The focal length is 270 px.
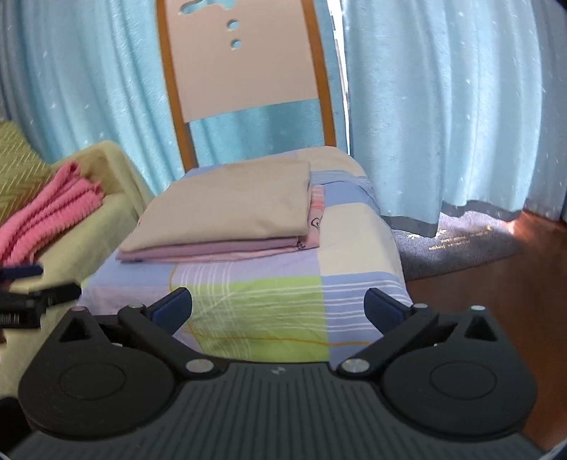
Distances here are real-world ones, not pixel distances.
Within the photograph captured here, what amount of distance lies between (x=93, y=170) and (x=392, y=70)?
2.551 ft

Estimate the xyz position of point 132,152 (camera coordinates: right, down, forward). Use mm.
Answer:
(-407, -210, 614)

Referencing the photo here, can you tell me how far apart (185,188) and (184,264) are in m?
0.131

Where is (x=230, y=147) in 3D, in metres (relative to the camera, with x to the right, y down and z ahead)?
(-0.141, -0.220, 0.680)

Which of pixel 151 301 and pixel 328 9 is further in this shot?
pixel 328 9

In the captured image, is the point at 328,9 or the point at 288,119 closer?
the point at 328,9

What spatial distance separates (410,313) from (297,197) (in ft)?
0.538

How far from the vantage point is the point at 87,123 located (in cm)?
65.0

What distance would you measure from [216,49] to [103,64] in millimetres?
404

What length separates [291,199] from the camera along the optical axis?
231 mm

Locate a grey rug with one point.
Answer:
[462,244]

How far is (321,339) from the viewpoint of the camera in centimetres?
17.0

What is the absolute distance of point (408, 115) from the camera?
541 mm

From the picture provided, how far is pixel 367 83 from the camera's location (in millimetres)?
511

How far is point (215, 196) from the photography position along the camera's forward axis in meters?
0.269

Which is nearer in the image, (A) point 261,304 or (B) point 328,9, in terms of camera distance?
(A) point 261,304

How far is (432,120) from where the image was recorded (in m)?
0.532

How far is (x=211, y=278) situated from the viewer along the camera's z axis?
19.2cm
